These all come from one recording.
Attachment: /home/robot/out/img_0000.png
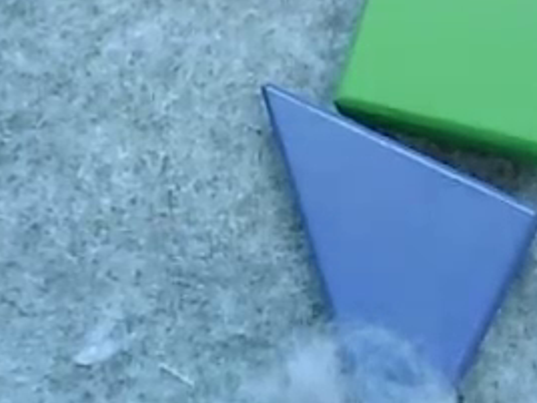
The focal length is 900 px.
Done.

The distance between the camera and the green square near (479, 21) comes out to 5 inches.
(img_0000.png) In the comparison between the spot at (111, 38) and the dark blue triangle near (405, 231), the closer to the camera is the dark blue triangle near (405, 231).
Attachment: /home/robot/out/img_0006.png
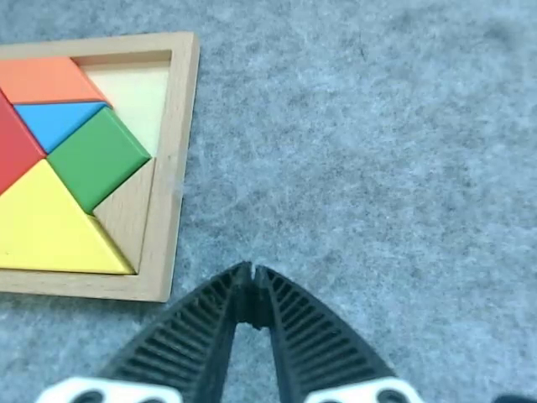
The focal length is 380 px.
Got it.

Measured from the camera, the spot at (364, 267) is 6 inches away.
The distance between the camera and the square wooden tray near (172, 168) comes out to 6 inches.
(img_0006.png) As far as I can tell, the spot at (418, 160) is 6 inches from the camera.
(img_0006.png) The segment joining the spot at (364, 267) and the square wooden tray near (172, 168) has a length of 3 inches.
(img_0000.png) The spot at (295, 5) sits 6 inches from the camera.
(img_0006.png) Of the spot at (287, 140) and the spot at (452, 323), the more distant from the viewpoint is the spot at (287, 140).
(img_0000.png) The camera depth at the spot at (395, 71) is 5 inches.
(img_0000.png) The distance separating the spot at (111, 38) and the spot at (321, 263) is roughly 2 inches.
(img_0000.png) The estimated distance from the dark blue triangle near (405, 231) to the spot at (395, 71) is 1 inch.
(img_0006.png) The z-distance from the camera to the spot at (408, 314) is 5 inches.
